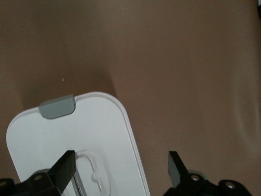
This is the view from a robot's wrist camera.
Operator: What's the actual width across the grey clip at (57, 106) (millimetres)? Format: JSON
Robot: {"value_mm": 35}
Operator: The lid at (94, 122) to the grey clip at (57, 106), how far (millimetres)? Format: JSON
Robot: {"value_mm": 72}
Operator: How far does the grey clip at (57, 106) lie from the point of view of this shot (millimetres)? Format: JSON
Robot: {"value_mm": 282}
